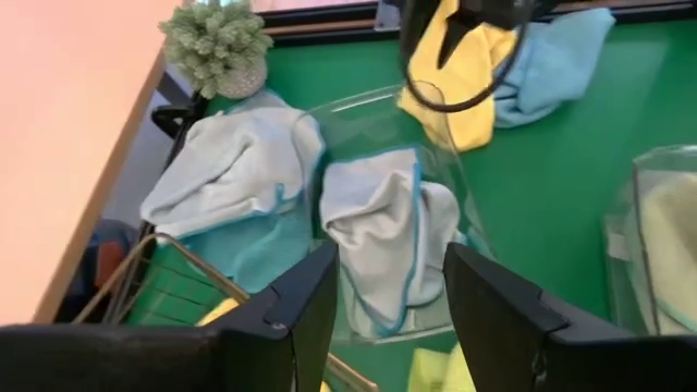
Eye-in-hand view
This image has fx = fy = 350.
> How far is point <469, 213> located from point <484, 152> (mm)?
Estimated: 86 millimetres.
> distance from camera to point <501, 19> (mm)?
Close to 319 millimetres.
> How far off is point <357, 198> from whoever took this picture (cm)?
35.8 centimetres.
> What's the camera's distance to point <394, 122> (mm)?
It's about 493 millimetres away.
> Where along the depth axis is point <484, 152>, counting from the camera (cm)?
About 44.6 centimetres.
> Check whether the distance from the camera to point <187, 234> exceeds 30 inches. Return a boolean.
false
